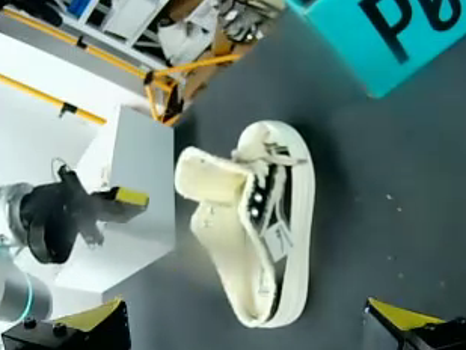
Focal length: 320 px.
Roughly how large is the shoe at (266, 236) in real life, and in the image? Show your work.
Physical size ≈ 20.7 cm
Opposite edges: (235, 149), (296, 318)
Apparent size = √((296 - 235)² + (318 - 149)²) = 180 px
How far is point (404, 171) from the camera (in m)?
0.302
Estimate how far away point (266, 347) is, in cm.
35.9
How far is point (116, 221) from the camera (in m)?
0.391
